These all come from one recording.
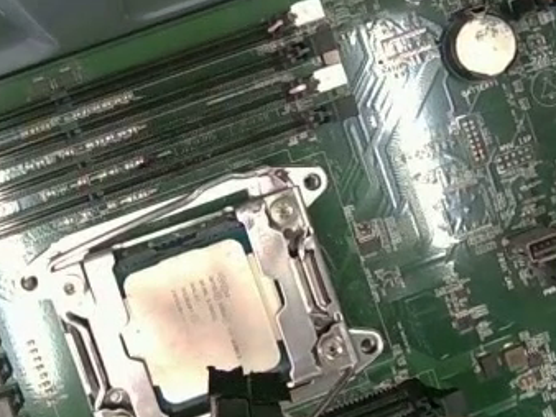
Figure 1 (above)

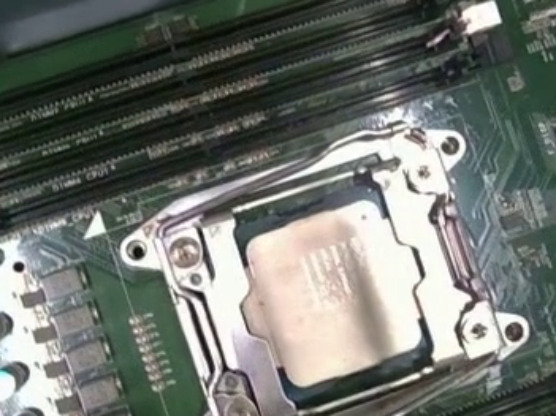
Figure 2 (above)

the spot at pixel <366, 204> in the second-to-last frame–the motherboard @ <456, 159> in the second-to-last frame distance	3 cm
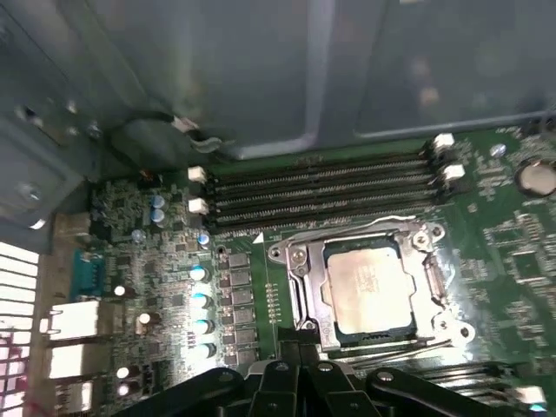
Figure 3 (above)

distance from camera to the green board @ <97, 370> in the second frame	17 cm
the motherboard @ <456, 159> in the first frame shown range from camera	22 cm
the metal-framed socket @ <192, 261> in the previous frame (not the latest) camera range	17 cm
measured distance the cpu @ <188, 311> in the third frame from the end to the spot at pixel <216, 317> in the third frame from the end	1 cm
